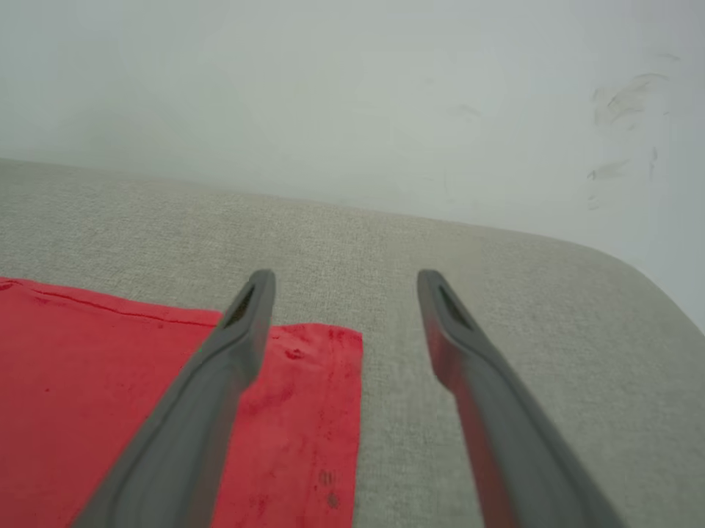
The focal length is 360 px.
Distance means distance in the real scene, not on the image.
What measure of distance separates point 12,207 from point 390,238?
0.307 m

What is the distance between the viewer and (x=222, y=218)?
29.6 cm

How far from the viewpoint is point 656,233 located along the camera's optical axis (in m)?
0.519

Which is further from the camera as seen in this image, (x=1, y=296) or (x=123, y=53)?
(x=123, y=53)

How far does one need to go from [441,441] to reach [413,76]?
1.367ft

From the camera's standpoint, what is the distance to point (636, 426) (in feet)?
0.625

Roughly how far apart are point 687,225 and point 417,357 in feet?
1.789

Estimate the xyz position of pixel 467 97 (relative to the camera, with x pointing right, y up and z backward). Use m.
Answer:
(0.143, 0.208, -0.447)

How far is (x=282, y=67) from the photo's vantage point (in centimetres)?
44.5

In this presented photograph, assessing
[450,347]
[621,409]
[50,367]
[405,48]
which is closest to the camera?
[450,347]

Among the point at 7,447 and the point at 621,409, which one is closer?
the point at 7,447

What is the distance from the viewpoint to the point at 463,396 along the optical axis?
0.076 m

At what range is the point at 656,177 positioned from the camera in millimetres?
474

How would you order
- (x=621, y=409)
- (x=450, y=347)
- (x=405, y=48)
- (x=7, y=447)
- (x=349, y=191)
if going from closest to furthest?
(x=450, y=347)
(x=7, y=447)
(x=621, y=409)
(x=405, y=48)
(x=349, y=191)

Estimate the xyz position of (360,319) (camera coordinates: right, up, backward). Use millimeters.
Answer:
(4, -33, -218)

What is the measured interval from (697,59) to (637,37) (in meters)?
0.077

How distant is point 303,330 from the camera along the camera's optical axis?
199 mm

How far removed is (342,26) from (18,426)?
462 millimetres

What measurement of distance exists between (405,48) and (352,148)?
13.6 cm

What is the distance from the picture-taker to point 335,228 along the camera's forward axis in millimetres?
309

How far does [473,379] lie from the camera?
0.073m

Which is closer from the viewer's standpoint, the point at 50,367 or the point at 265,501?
the point at 265,501

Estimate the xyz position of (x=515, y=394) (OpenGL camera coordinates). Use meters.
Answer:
(0.031, -0.025, -0.068)
